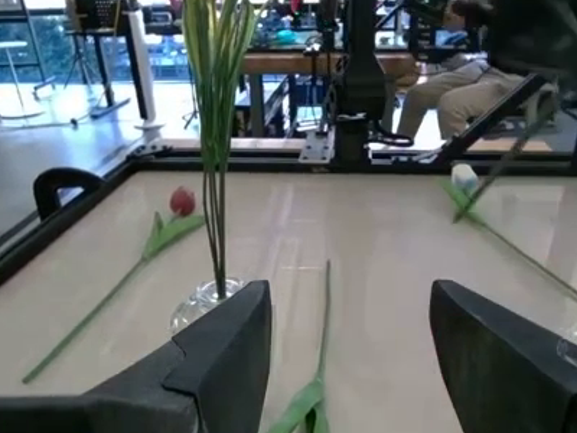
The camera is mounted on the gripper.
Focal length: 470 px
vertical offset, wrist-cam image, gripper line to the green stem at (61, 347)
Report lengths in cm. Answer in JSON. Positive means up.
=> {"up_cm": -18.8}
Along the approach axis, how far is the green stem at (61, 347) ahead of the jaws, in cm? Answer in JSON.
=> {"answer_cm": 25.0}
How far is the green stem at (61, 347) displaced sideways from the gripper fingers, in cm? Answer in JSON. Positive means right.
=> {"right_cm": -22.9}
